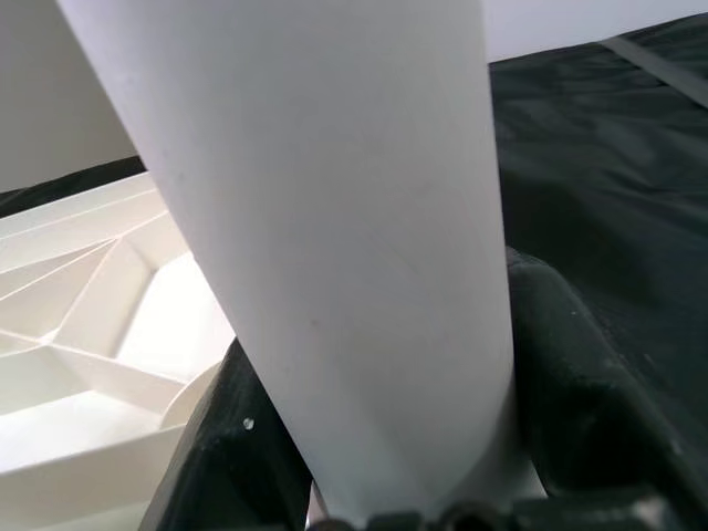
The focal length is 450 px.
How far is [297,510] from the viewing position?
0.212ft

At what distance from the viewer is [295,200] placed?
5.6 cm

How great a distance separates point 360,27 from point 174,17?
0.065 feet

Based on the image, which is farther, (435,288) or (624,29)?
(624,29)

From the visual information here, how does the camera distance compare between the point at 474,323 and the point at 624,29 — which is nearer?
the point at 474,323

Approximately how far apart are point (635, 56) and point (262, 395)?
55.0 cm

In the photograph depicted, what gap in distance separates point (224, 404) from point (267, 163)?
0.033 metres

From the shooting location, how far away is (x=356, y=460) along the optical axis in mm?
61

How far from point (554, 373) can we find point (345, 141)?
39 mm

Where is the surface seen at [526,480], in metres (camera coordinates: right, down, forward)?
(0.026, 0.034, 0.068)

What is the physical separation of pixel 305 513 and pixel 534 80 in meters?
0.500

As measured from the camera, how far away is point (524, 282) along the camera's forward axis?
6.7 cm

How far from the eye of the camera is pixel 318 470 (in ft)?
0.212

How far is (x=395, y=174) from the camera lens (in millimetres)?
56

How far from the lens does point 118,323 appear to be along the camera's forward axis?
10.00 inches

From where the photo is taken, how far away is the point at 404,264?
0.175 feet

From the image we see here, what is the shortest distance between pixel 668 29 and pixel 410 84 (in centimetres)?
55.1

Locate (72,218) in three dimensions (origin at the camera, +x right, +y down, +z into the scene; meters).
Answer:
(-0.182, -0.027, 0.287)

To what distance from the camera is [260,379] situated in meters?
0.062

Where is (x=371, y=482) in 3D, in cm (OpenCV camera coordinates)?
(0.2, 3.1, 6.2)

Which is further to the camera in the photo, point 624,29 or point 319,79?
point 624,29
